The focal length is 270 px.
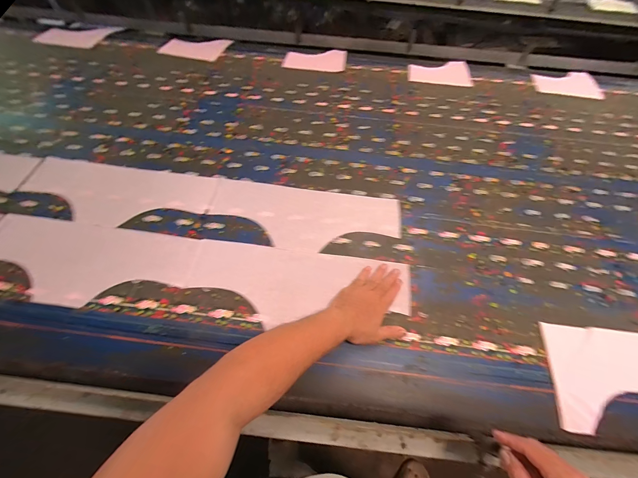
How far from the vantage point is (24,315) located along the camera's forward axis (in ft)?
1.89

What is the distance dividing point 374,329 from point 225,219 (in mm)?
426

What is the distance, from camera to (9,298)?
0.59 meters

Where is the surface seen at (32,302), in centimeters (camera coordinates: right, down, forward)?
(-59.5, 13.2, 56.3)

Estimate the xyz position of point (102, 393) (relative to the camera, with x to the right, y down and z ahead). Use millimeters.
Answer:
(-406, 291, 509)

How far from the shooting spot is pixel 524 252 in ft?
2.15

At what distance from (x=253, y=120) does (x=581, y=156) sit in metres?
1.05

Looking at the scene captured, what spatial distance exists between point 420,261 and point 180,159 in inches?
27.51

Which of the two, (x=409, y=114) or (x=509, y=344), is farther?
(x=409, y=114)

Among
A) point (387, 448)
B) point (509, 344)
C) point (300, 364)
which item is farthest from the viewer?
point (509, 344)

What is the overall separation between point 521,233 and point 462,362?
0.38 m

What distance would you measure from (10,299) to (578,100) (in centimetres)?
180.0

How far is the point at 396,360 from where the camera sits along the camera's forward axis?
0.52m

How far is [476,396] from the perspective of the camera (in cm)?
50.4

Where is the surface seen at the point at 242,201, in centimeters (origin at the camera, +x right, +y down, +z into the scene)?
(-19.7, -9.8, 70.0)

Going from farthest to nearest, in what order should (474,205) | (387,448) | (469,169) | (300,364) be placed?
(469,169)
(474,205)
(387,448)
(300,364)

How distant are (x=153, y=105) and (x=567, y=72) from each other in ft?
5.33

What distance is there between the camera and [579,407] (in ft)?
1.62

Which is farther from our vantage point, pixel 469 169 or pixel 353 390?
pixel 469 169

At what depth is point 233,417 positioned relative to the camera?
12.16 inches

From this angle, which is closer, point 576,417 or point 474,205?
point 576,417

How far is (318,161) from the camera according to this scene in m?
0.79

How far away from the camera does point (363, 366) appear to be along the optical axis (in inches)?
19.90
